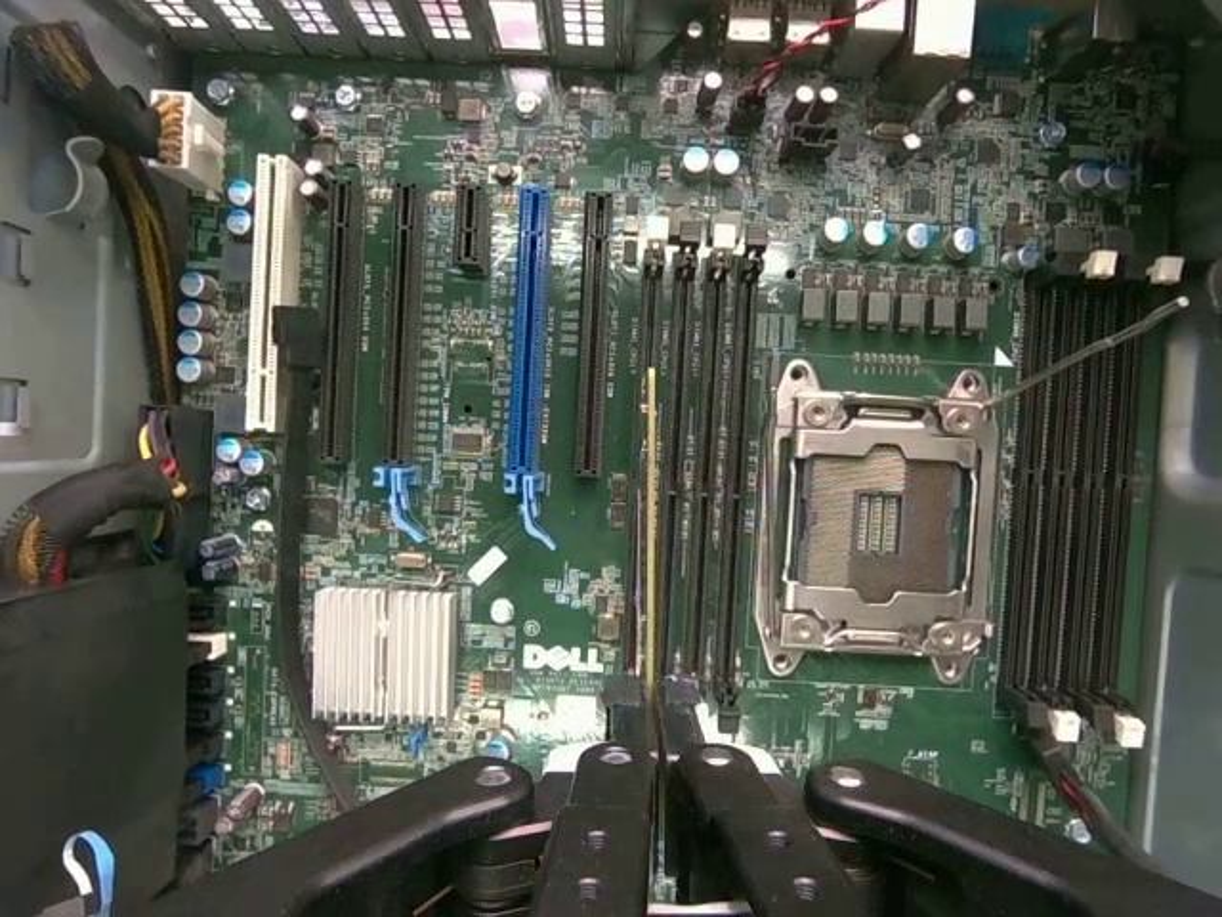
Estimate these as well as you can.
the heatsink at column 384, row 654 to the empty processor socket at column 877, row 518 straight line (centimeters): 16.6
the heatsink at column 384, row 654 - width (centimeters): 4.5
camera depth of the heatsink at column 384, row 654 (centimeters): 24.2
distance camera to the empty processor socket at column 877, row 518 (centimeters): 24.4
